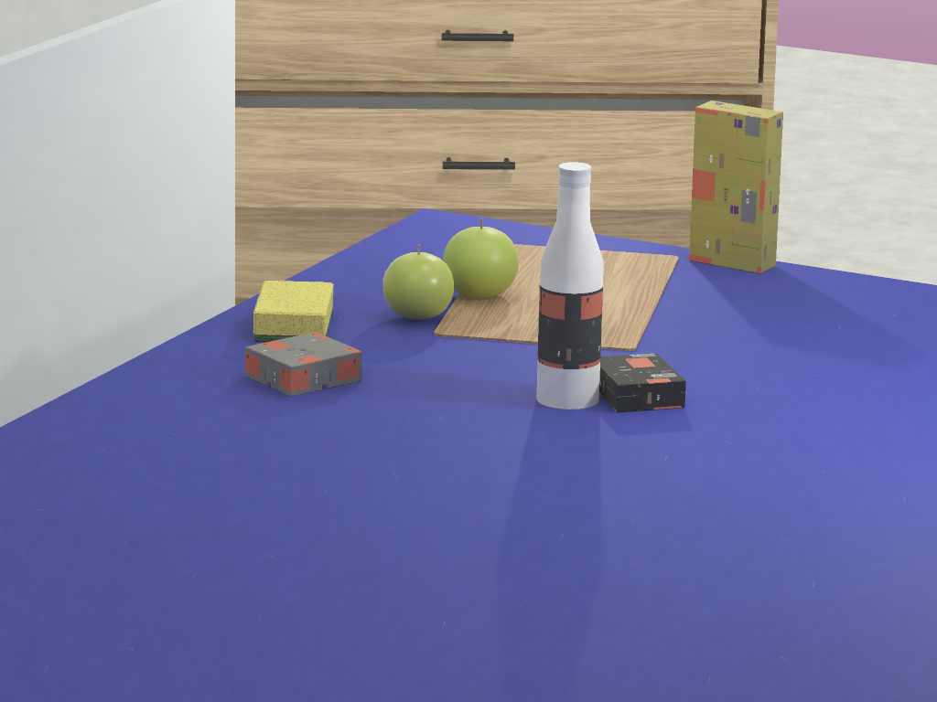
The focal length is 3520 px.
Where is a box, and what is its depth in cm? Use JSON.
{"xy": [303, 364], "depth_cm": 336.5}
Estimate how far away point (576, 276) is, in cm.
330.8
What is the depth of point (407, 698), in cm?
268.3
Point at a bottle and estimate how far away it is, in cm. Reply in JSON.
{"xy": [570, 300], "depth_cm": 331.4}
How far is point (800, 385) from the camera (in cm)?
343.2
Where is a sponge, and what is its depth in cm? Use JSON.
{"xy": [292, 309], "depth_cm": 352.8}
